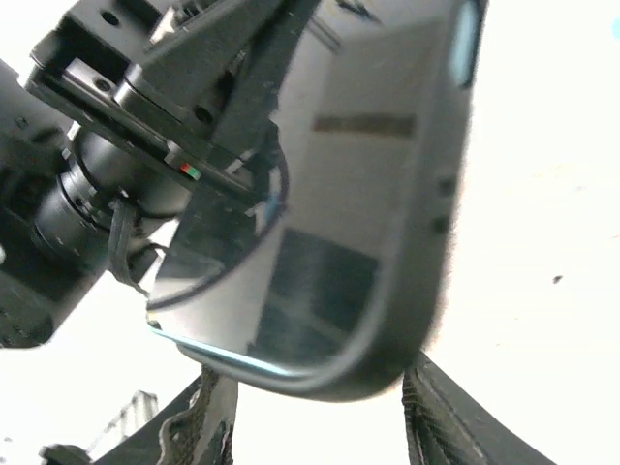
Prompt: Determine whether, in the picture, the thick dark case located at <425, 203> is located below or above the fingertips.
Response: Above.

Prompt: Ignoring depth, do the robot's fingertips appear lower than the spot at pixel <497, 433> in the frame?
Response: No.

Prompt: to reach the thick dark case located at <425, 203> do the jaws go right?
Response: Yes.

